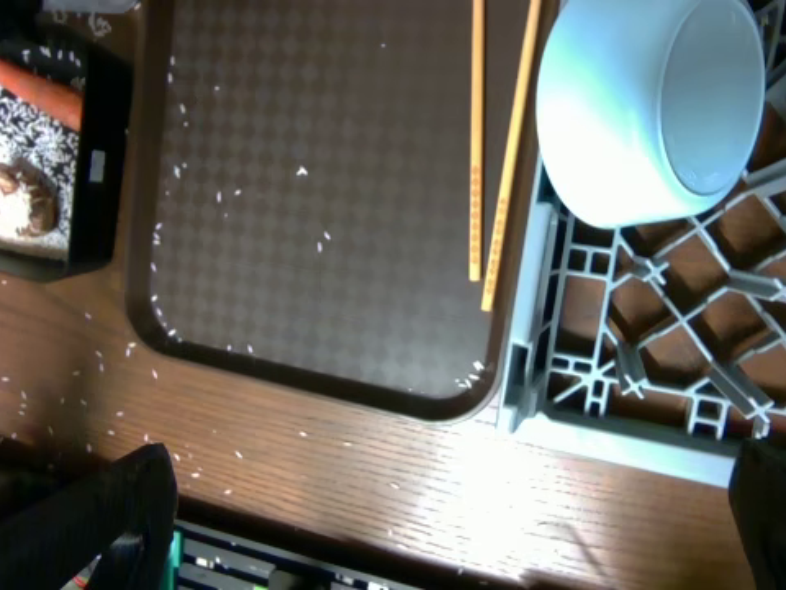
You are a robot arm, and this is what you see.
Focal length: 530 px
Query: Align with the white bowl at column 645, row 107: left or right?
Result: Right.
Query: How far must you still advance to be level with the white bowl at column 645, row 107?
Result: 143 mm.
Query: would 590 mm of forward travel leave the gripper short of the black tray at column 97, row 164
Result: No.
Query: Work out whether, in its camera frame, the gripper shifts up or down to point straight at the white bowl at column 645, row 107.
Result: Up.
